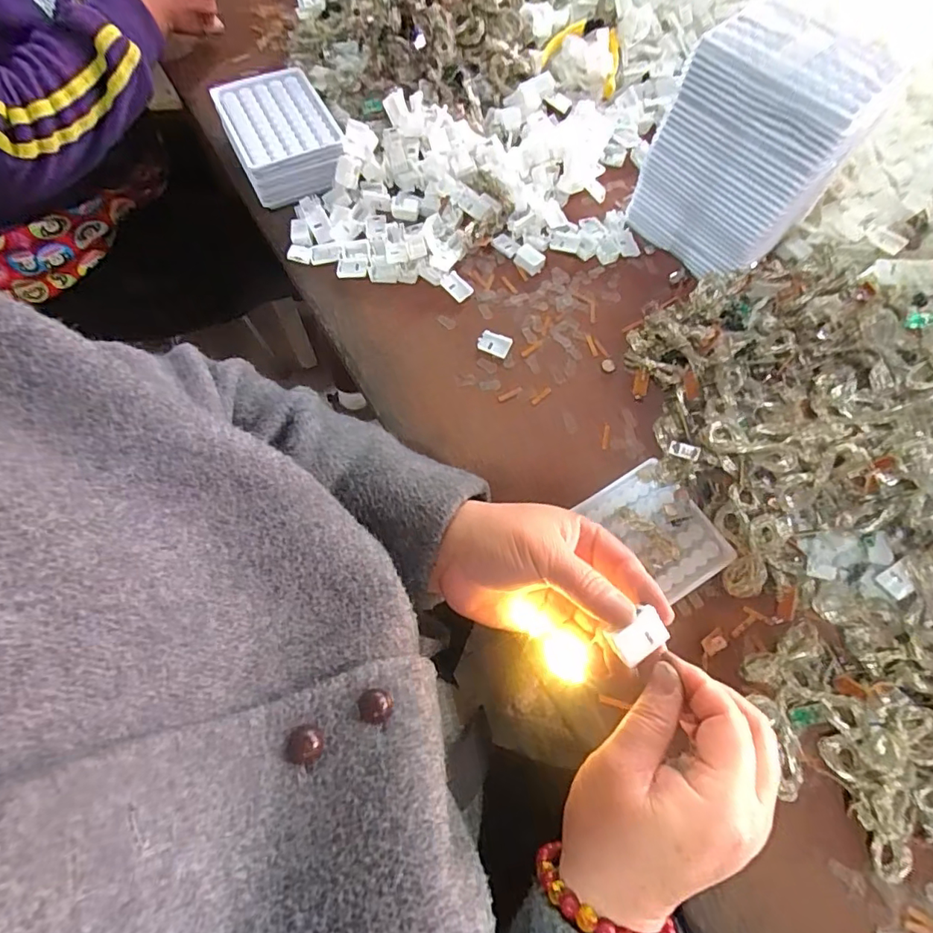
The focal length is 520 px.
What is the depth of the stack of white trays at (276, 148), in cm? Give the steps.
Edges: (254, 76), (313, 195)
Real size ≈ 13.3 cm
Size in the image = sqrt((313 - 254)^2 + (195 - 76)^2) = 133 px
Depth = focal length * real size / size in the image = 520 * 13.3 / 133 = 52.0 cm
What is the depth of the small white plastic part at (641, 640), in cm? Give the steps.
Edges: (614, 653), (662, 620)
Real size ≈ 2.9 cm
Size in the image = sqrt((662 - 614)^2 + (653 - 620)^2) = 58 px
Depth = focal length * real size / size in the image = 520 * 2.9 / 58 = 26.0 cm
